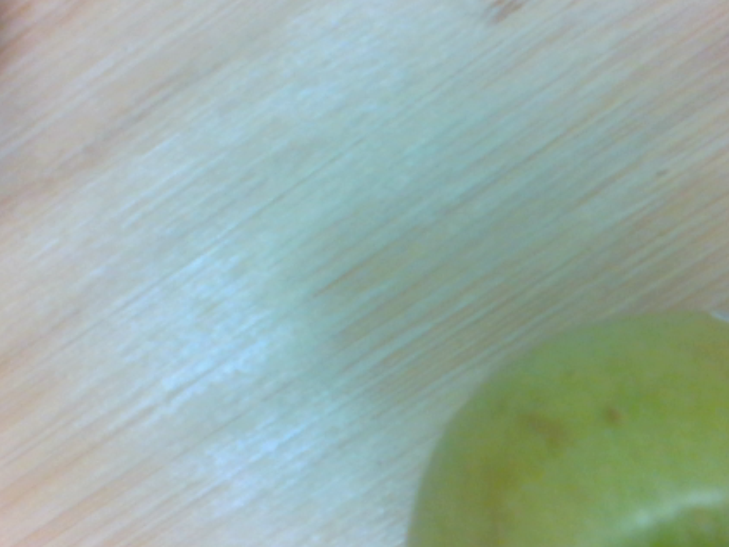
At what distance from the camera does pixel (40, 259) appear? The camera is 16.7 cm from pixel (40, 259).
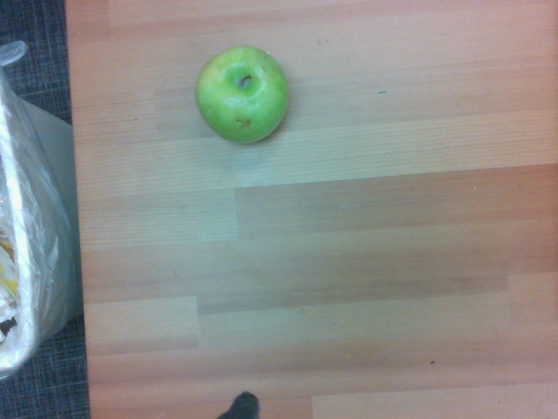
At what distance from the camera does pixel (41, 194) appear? The camera is 54.8 cm from pixel (41, 194).
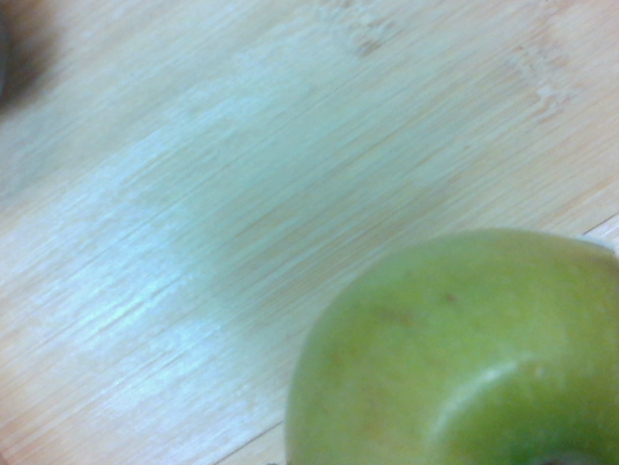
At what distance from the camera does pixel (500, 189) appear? The camera is 20.4 cm from pixel (500, 189).
